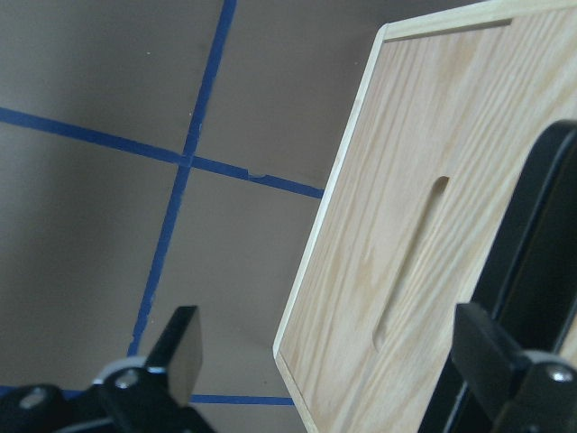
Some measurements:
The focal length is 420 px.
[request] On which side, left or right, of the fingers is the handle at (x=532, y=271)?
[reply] Right.
